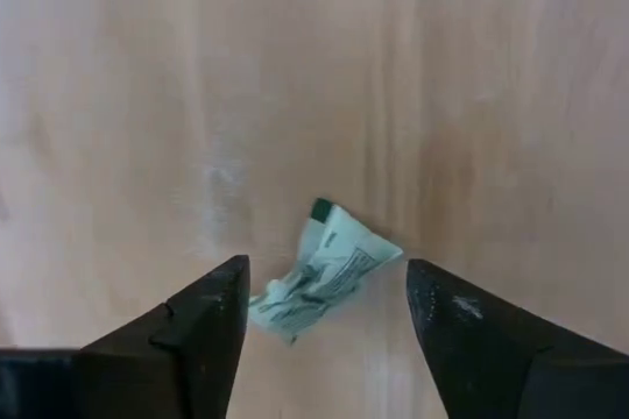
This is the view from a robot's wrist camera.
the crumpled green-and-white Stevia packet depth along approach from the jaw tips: 1.3cm.
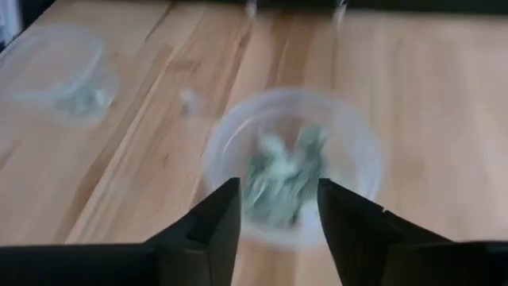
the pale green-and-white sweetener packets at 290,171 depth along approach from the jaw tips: 7.9cm.
